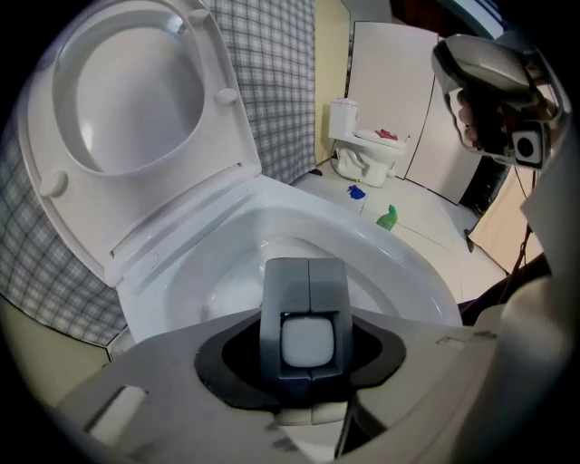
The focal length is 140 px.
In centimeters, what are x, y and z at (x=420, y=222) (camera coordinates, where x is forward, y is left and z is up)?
(79.2, -94.1, 9.3)

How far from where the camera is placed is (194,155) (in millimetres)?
177

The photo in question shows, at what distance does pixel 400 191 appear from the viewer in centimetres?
105.3

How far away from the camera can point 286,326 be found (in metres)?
0.07

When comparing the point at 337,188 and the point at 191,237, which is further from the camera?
the point at 337,188

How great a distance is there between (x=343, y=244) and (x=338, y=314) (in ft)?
0.48

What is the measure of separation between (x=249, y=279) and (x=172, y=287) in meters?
0.14

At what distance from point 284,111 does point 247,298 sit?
864 millimetres

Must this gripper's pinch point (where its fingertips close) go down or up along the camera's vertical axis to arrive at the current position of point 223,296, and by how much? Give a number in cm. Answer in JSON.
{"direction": "down", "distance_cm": 6.4}

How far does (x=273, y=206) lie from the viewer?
9.24 inches

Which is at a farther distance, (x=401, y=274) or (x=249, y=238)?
(x=249, y=238)

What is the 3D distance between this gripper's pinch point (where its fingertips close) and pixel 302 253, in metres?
0.18

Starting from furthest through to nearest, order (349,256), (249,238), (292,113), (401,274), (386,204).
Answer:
1. (386,204)
2. (292,113)
3. (249,238)
4. (349,256)
5. (401,274)

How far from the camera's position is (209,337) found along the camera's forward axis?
0.06 meters

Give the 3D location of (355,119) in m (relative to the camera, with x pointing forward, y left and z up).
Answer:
(0.842, -0.505, 0.930)

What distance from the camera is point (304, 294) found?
81mm

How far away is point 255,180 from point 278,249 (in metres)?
0.16

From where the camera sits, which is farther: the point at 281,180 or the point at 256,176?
the point at 281,180

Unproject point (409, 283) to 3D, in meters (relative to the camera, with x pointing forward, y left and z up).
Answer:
(0.142, -0.153, -0.064)

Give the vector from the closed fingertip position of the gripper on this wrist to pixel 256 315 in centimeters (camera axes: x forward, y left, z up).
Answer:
(-2.7, 3.2, -0.1)

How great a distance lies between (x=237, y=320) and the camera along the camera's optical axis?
76 mm

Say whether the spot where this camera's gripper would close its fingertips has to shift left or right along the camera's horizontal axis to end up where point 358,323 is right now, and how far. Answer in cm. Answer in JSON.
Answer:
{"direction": "right", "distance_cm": 3.1}

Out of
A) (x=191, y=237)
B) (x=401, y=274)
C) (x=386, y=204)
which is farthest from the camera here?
(x=386, y=204)

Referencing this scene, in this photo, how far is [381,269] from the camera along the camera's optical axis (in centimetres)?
17.5

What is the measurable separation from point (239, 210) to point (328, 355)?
23.1 cm

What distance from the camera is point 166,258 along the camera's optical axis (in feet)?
0.50

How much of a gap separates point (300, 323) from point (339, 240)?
0.528 ft
